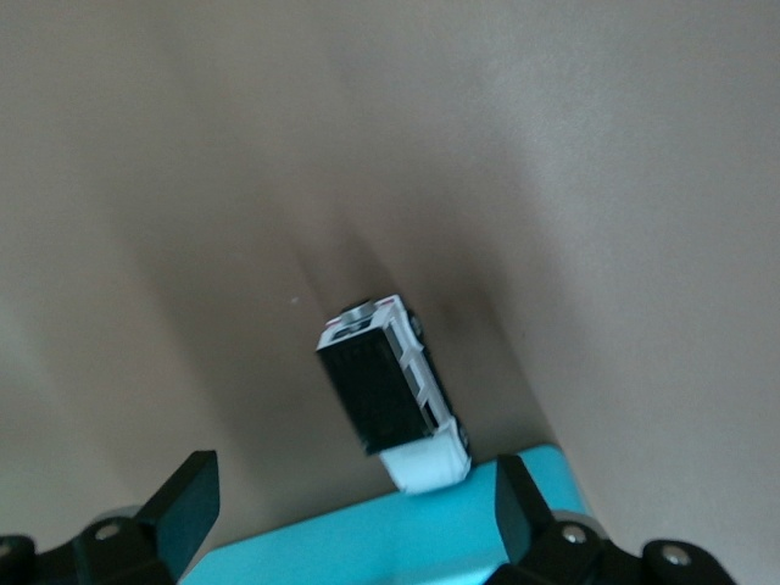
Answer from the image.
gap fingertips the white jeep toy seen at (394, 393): 9 centimetres
